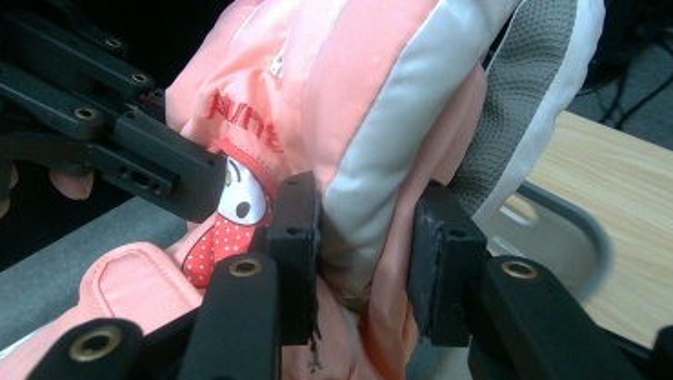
Q1. The spot at pixel (501, 84) — depth? Answer in a sentence.
A1. The depth is 11.5 cm.

Q2. The spot at pixel (64, 37) — depth? Answer in a sentence.
A2. The depth is 12.7 cm.

Q3. The spot at pixel (391, 53) — depth? Answer in a sentence.
A3. The depth is 7.4 cm.

Q4. The spot at pixel (461, 268) — depth? Answer in a sentence.
A4. The depth is 7.3 cm.

Q5. The spot at pixel (60, 302) — depth? Answer in a sentence.
A5. The depth is 118.2 cm.

